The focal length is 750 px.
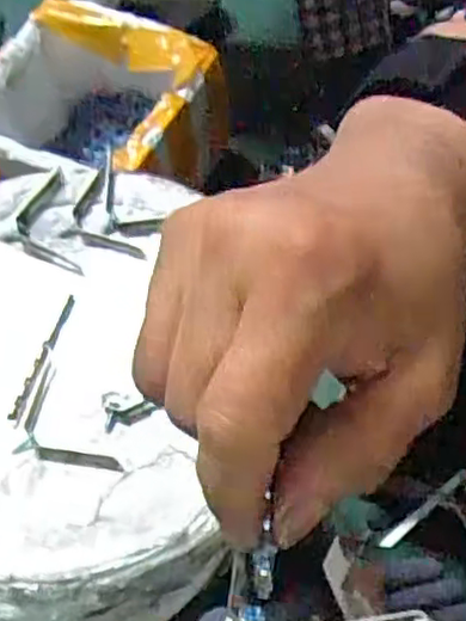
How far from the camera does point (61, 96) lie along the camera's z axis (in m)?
0.77

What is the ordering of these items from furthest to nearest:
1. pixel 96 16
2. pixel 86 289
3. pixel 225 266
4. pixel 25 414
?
1. pixel 96 16
2. pixel 86 289
3. pixel 25 414
4. pixel 225 266

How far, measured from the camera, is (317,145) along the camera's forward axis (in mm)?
768

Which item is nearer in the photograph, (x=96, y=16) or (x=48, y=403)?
(x=48, y=403)

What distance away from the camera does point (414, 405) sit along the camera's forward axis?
18.5 cm

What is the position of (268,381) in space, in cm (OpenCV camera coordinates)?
(0.8, 1.6, 16.5)

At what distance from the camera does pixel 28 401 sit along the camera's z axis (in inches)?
15.90

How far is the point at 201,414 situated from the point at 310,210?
53mm

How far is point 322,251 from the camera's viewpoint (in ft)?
0.55

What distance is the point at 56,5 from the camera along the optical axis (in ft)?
2.41

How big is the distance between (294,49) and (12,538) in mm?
725

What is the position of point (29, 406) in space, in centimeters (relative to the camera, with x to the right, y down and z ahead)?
(-10.9, 5.1, 40.2)

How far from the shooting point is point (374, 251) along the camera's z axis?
0.17 m

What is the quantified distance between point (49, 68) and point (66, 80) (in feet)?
0.07

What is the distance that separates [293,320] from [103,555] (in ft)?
0.78

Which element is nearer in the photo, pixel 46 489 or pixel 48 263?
pixel 46 489

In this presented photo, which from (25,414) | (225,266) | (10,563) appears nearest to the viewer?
(225,266)

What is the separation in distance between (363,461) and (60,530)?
8.99 inches

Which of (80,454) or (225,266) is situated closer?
(225,266)

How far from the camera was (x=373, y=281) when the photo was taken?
0.17 metres

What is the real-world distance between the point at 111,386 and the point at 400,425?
0.817ft

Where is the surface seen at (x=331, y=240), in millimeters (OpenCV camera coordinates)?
(22, -16, 169)

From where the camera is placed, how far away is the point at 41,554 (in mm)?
361
